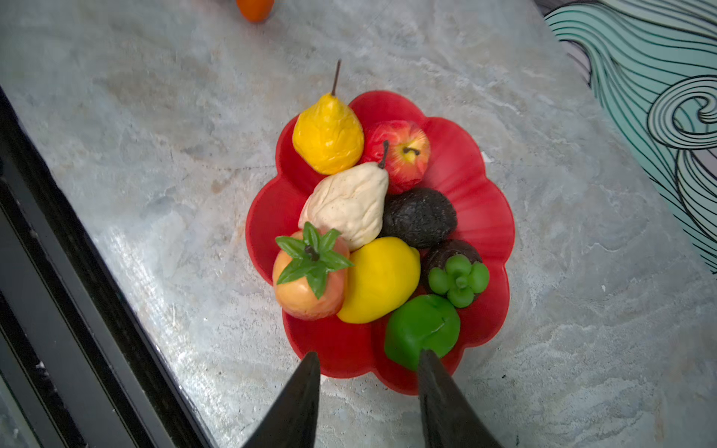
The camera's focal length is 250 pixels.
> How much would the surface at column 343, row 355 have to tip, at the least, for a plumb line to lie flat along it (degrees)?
45
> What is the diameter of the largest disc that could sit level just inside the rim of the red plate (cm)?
23.5
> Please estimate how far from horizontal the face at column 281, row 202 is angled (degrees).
41
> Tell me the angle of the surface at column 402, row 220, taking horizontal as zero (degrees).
37
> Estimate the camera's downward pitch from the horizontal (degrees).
70
